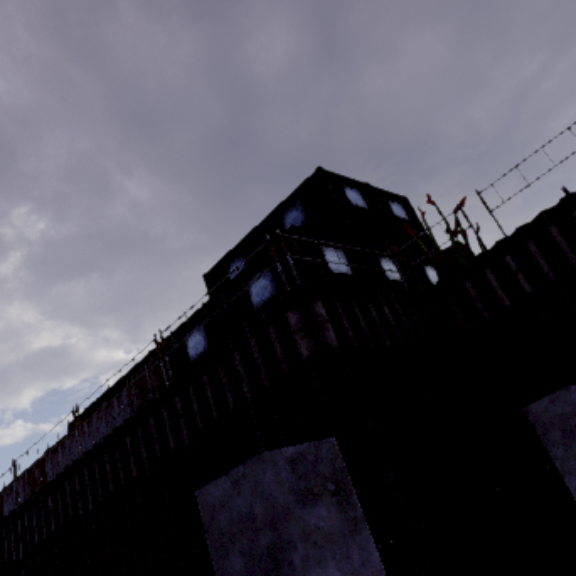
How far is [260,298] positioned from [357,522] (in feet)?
34.0

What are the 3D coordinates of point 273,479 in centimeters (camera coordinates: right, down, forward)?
(-7, 95, 289)

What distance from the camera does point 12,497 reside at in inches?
875

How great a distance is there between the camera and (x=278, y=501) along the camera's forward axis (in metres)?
2.84

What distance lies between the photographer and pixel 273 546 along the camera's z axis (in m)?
2.82

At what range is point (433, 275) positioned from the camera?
17.0 m

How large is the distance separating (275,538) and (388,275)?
41.0 feet

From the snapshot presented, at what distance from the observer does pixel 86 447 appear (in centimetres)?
1858

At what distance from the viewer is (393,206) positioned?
58.7ft

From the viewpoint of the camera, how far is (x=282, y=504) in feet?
9.34

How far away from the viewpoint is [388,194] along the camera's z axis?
59.6 ft

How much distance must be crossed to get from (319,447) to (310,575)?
662mm

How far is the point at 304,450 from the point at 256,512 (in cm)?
41

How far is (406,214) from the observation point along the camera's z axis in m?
18.3

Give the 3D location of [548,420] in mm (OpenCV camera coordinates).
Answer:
(3134, 1531, 6672)

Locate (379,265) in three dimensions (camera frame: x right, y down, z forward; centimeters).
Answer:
(256, -72, 1486)
